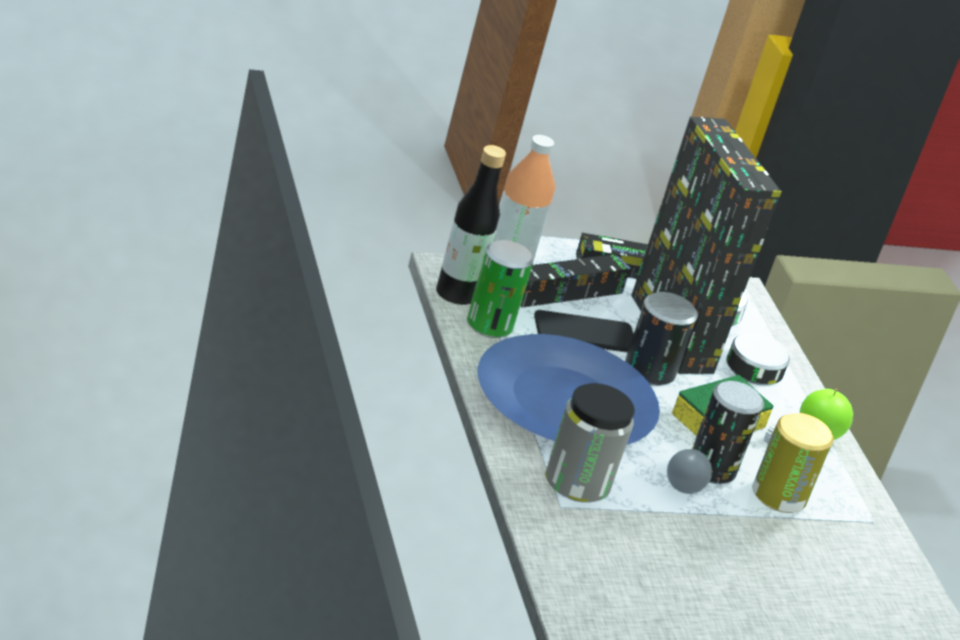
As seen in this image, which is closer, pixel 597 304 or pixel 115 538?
pixel 597 304

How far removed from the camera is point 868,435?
161.40 inches

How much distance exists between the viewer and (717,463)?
2.441 m

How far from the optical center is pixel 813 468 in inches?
94.77

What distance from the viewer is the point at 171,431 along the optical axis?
12.471 ft

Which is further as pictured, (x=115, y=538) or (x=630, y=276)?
(x=115, y=538)

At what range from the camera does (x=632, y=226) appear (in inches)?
194.18

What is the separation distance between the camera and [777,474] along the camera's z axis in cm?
241.8

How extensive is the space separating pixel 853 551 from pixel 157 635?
1.134m

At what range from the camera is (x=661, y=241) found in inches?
106.85

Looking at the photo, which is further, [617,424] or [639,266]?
[639,266]

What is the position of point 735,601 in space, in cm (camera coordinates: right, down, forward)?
(30.3, 33.4, 227.9)

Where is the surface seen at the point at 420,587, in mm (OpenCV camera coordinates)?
(-111, 499, 3589)

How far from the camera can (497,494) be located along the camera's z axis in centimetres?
234.5

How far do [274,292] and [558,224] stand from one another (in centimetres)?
259.0

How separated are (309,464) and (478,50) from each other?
9.393 feet

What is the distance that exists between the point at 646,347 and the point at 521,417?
230 mm
